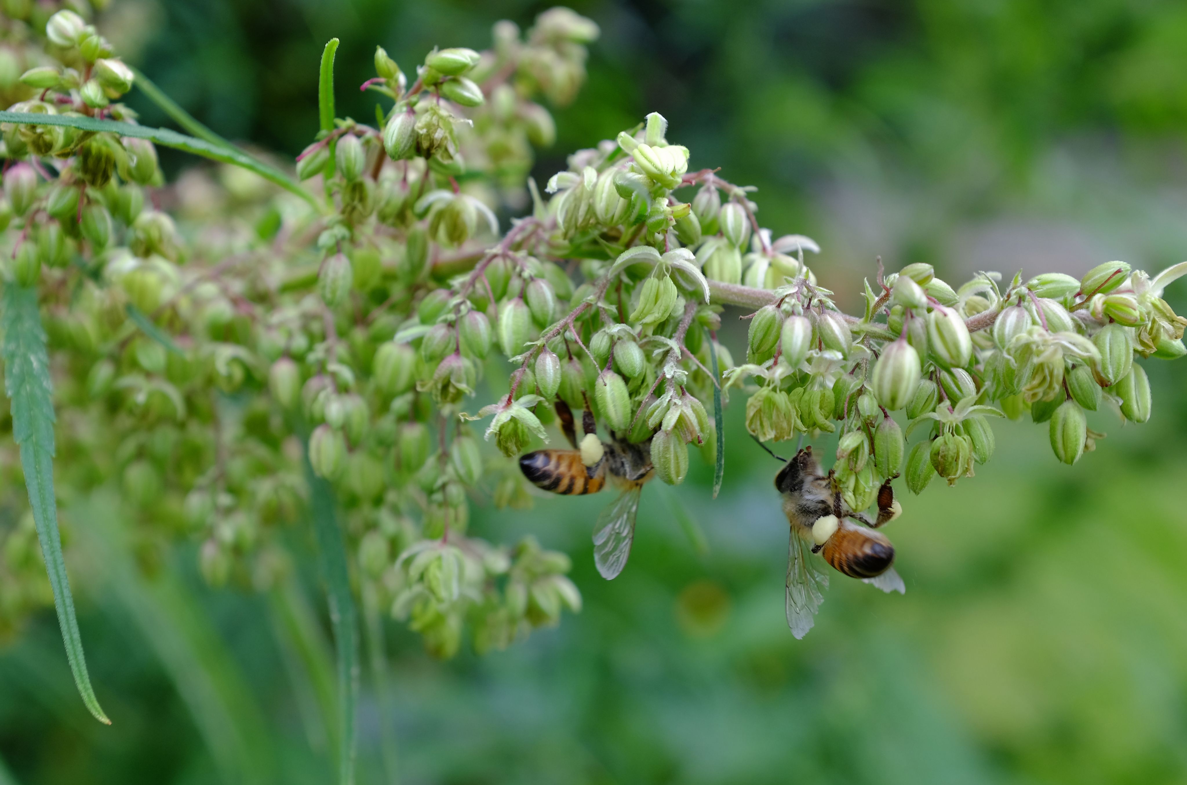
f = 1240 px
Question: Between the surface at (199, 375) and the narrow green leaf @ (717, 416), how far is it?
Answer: 4.9 centimetres

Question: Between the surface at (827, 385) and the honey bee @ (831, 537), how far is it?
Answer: 1.8 centimetres

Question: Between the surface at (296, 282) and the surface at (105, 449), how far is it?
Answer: 2.8 centimetres

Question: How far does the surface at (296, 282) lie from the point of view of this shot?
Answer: 11.2 centimetres

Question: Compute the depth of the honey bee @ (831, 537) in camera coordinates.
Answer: 9.8 centimetres

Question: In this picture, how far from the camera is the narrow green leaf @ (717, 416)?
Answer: 9.0 centimetres

